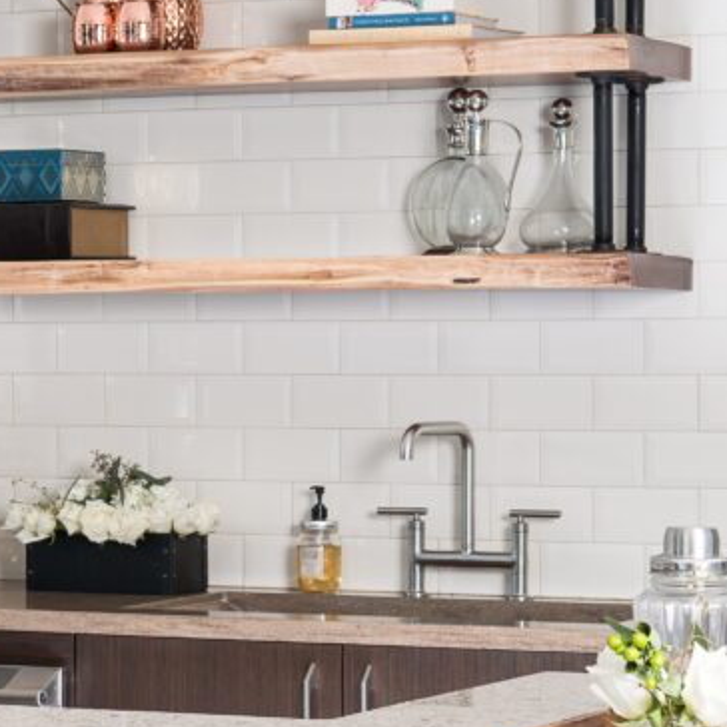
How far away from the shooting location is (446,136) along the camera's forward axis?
15.8 feet

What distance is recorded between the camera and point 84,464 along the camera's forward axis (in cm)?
509

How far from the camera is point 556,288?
177 inches

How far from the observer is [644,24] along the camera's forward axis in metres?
4.70

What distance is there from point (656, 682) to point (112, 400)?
3159 millimetres

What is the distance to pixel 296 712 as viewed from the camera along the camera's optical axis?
4291mm

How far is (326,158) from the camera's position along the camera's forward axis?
16.2ft

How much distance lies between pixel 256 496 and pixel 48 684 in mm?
748

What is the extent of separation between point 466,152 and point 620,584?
0.91 meters

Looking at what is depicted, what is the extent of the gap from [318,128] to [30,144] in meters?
0.67

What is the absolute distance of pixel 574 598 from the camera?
4741mm

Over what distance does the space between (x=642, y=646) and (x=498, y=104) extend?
2856mm

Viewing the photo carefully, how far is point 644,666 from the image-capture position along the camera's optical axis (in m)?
2.05

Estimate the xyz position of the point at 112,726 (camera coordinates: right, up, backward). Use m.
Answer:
(-0.27, -0.40, -2.57)

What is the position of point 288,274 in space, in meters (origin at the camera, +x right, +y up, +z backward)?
(-0.15, 0.17, -4.62)

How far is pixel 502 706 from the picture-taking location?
2.73 m

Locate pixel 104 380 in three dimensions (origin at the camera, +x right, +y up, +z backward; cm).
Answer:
(-56, -4, -509)

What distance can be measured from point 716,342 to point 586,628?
0.71m
